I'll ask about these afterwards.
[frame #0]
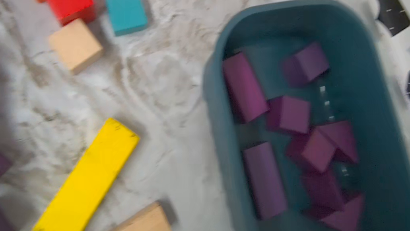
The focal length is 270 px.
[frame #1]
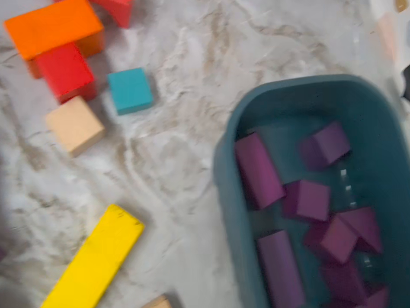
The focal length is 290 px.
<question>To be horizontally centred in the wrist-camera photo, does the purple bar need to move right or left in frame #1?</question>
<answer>left</answer>
